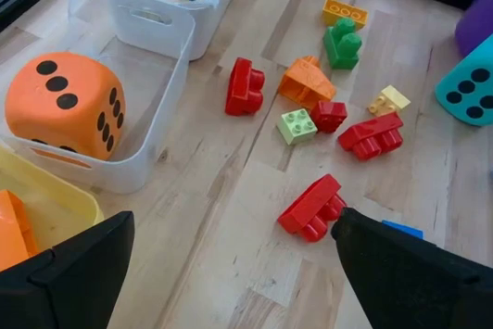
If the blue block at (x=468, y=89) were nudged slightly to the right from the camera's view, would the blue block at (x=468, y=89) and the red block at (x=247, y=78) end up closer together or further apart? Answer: Further apart
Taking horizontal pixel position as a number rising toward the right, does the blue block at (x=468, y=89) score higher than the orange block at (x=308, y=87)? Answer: Yes
